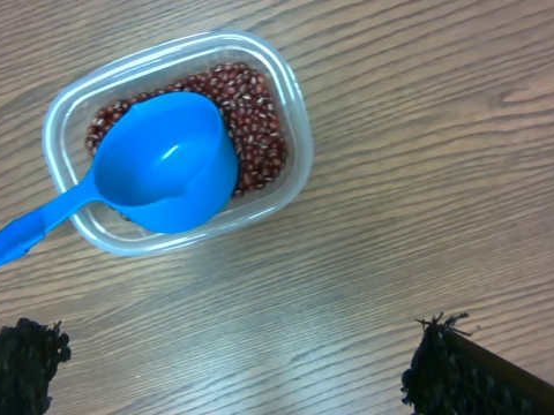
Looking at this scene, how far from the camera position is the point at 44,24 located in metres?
0.267

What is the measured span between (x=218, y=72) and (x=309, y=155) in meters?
0.086

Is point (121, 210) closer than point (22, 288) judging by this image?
Yes

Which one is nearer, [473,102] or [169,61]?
[169,61]

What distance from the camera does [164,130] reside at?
0.251 m

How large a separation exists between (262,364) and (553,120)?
0.315 meters

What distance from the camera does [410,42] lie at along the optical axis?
0.974ft

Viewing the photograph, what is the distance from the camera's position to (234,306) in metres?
0.324

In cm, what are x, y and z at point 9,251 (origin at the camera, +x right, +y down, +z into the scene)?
(-15.7, 2.6, 20.4)

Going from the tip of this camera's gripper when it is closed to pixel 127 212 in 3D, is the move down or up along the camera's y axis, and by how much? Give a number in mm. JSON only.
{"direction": "up", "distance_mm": 31}

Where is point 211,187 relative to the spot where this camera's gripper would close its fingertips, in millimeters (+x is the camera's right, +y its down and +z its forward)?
(-28, -46, 117)

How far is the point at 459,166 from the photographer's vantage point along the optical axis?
0.320 m

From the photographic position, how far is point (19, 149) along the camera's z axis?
28.1 cm

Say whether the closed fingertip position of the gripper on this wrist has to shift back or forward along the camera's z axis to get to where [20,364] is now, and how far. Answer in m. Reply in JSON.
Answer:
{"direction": "back", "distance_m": 0.020}

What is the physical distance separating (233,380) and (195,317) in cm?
7.0

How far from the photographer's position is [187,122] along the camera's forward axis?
0.248 meters

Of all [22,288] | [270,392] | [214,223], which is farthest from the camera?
[270,392]

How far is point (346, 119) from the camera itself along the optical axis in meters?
0.303

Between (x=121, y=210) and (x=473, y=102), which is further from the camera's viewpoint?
(x=473, y=102)

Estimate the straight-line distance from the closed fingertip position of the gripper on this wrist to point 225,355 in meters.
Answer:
0.258

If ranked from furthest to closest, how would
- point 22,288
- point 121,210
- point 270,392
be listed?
point 270,392 > point 22,288 > point 121,210

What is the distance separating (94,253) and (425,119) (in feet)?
0.962

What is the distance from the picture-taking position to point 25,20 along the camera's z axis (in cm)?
26.5

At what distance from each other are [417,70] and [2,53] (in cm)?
32.2

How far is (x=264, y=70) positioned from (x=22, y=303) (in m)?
0.282

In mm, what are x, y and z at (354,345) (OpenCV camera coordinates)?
(68, 122, 340)

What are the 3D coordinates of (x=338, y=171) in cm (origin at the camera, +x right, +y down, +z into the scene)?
(4.9, -3.0, 31.1)
